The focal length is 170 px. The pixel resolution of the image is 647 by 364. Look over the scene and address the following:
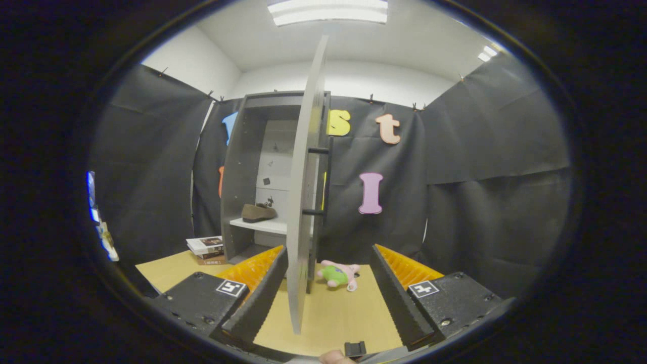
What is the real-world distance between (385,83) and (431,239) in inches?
63.82

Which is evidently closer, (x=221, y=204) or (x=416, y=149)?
(x=221, y=204)

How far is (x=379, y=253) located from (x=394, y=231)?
103.2 centimetres

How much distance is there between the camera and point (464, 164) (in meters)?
0.68

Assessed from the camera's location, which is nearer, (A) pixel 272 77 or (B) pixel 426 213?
(B) pixel 426 213

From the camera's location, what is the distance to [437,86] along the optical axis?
124.6 cm

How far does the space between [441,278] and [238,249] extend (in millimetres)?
792

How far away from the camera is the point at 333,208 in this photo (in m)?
1.05

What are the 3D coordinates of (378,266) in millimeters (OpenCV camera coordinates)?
(43, 76, 121)

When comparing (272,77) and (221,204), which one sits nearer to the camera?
(221,204)

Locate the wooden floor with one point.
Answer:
(344, 313)

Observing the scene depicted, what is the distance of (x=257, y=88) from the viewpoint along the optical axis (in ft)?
4.52

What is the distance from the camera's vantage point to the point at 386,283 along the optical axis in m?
0.10

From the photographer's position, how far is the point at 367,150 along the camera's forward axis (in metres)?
1.07

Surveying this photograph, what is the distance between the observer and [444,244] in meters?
0.80

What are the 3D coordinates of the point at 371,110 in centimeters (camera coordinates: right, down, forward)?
(33.8, -69.9, 112.8)

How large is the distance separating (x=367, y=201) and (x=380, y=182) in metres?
0.17

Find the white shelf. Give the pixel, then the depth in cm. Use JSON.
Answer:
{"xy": [263, 225], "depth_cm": 59.5}

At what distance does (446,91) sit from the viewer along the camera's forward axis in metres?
0.72

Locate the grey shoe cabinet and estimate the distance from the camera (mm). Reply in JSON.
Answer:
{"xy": [237, 166], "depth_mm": 620}
